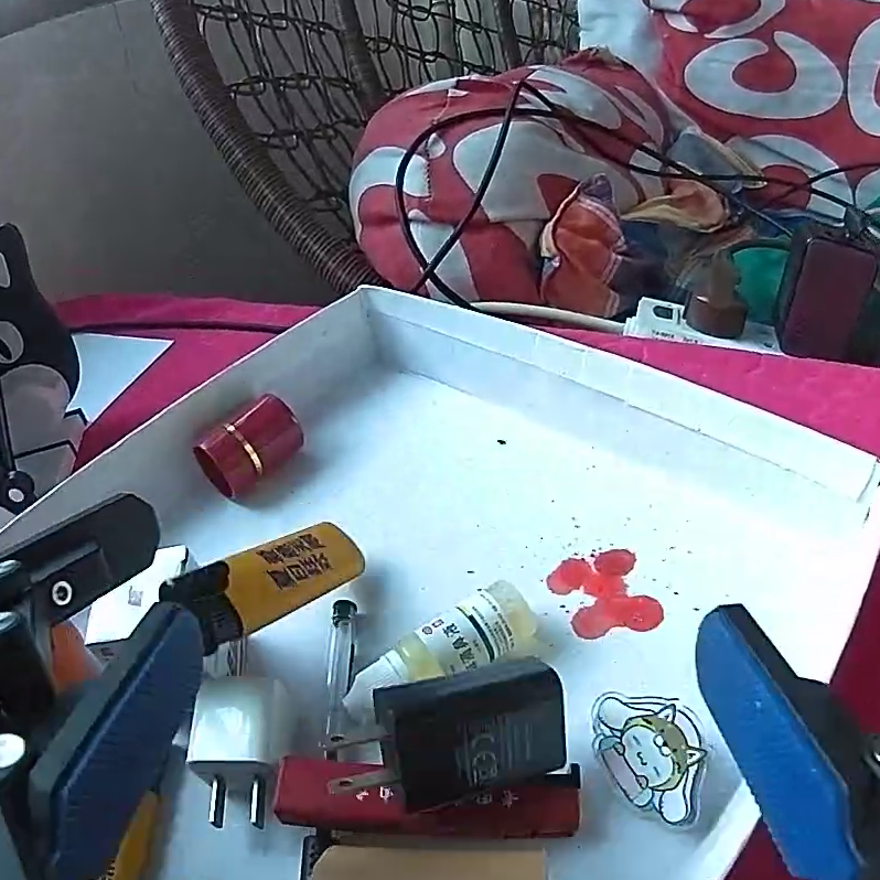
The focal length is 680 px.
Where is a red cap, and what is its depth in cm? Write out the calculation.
Position in the image: (248, 442)
Endpoints: (205, 477), (295, 417)
Span in pixels = sqrt((295 - 205)^2 + (477 - 417)^2) = 108 px
Real span: about 4.6 cm
Distance = focal length * real span / span in pixels = 680 * 4.6 / 108 = 29.0 cm
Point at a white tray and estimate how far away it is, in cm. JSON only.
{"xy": [676, 393], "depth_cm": 23.6}
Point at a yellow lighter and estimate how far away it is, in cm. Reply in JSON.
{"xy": [279, 569], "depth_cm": 19.4}
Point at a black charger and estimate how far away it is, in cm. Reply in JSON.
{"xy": [472, 734], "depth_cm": 14.5}
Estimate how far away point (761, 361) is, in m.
0.300
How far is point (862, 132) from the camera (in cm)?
52.3
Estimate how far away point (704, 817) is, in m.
0.149
